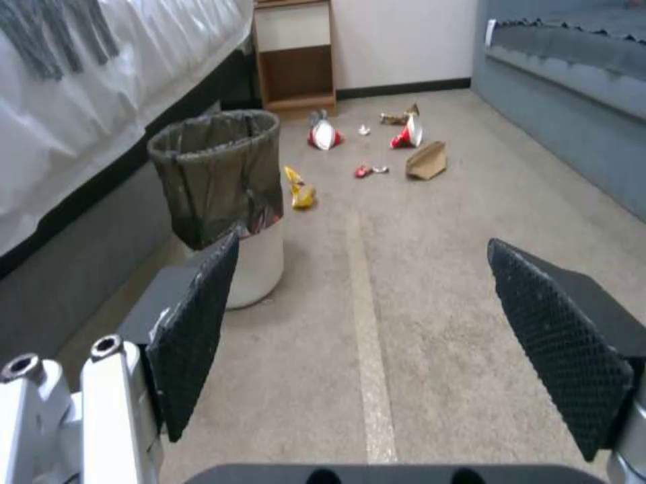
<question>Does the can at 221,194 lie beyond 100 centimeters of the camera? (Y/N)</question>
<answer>N</answer>
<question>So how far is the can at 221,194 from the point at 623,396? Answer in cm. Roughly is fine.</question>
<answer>55</answer>
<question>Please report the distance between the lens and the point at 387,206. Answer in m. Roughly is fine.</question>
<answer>0.93</answer>
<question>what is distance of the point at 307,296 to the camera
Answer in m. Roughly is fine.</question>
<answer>0.68</answer>
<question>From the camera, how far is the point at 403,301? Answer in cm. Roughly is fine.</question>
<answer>64</answer>
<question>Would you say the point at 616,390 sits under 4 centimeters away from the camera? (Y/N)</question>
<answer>N</answer>
